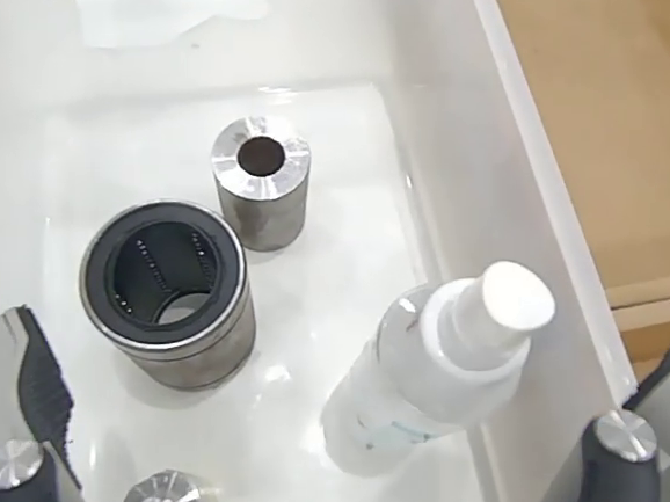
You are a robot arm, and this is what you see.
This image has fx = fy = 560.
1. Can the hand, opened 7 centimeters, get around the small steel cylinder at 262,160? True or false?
True.
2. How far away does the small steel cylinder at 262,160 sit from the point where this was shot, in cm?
21.3 centimeters.
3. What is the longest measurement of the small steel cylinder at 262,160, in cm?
5.7 centimeters.
